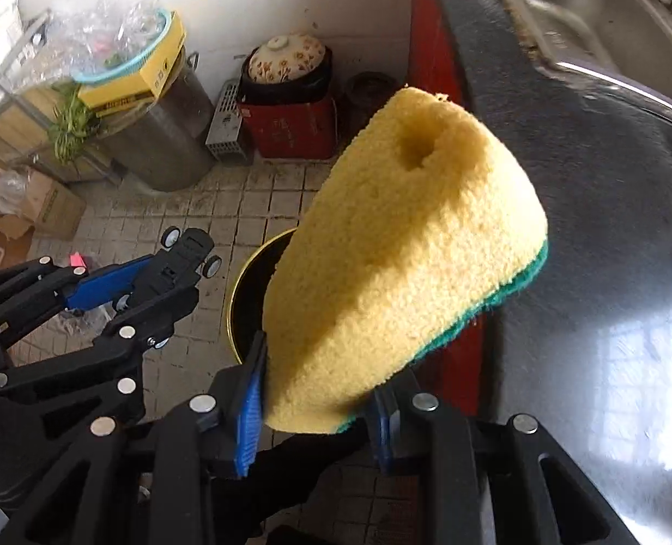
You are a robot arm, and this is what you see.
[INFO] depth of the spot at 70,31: 45.6 centimetres
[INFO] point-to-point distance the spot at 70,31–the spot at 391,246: 96.1 centimetres
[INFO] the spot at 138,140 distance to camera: 79.4 centimetres
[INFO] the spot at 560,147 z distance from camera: 15.6 centimetres
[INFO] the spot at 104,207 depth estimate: 109.8 centimetres
